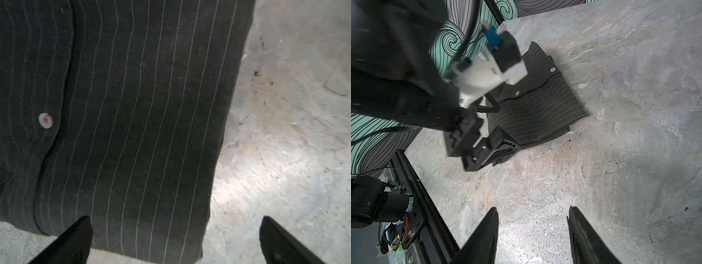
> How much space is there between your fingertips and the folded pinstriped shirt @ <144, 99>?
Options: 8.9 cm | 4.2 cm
8.9 cm
